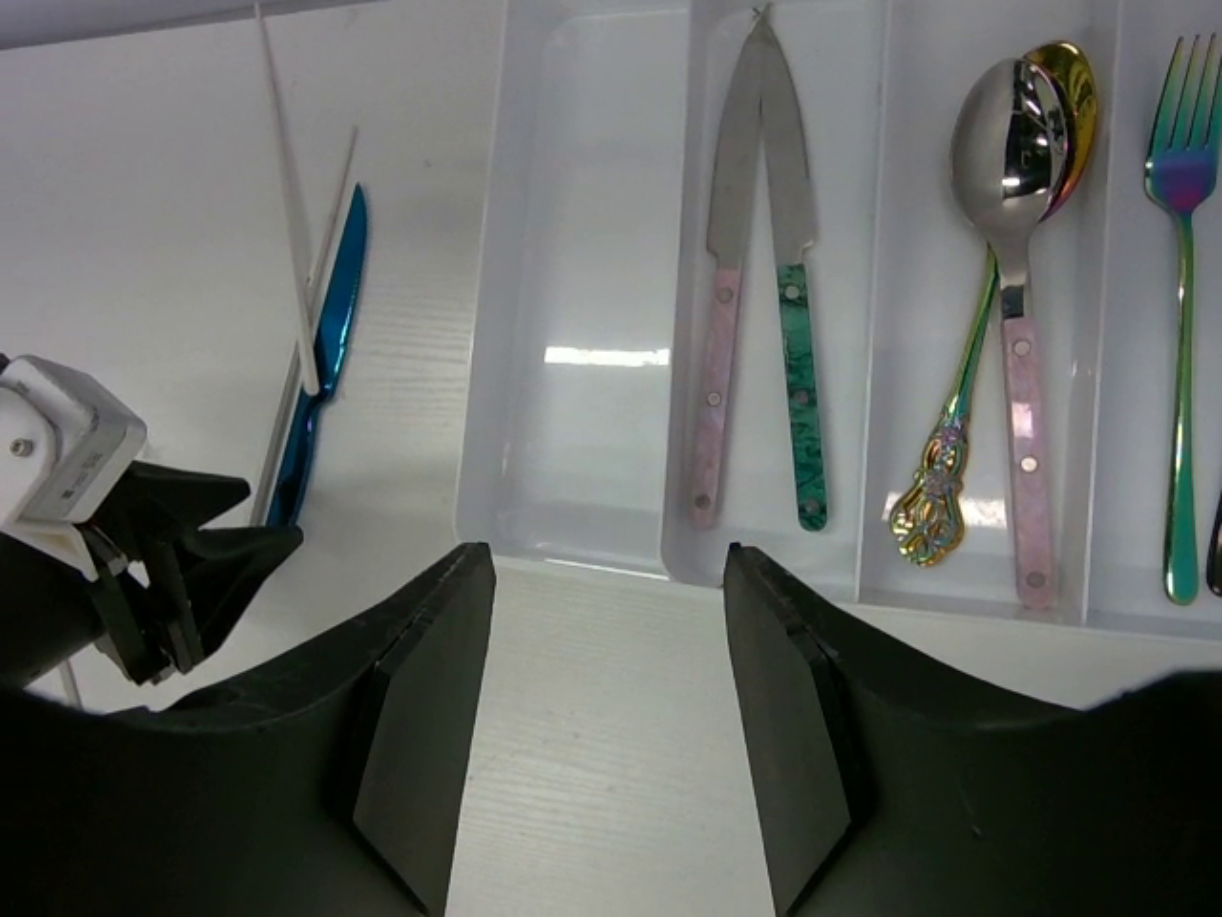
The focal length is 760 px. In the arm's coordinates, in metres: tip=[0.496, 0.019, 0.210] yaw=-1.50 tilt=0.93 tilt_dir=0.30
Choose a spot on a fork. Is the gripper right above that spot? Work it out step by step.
Fork: pixel (1184, 325)
Where the gripper would land: (737, 518)
Offset right in the picture ≈ 0.174 m
Offset up in the picture ≈ 0.076 m
Picture right, in the arm's axes = (cos(yaw), sin(yaw)) = (cos(-1.50), sin(-1.50)) = (0.071, -0.997)
Picture up, in the arm's axes = (-sin(yaw), cos(yaw)) = (0.997, 0.071)
Move = offset right × picture right + offset up × picture up = 0.174 × (0.071, -0.997) + 0.076 × (0.997, 0.071) = (0.088, -0.168) m
Goal = tip + move = (0.496, 0.019) + (0.088, -0.168) = (0.584, -0.149) m
Distance to move = √(0.088² + (-0.168)²) = 0.190 m
Lined up (within 0.02 m)? 0.190 ≥ 0.02, so no
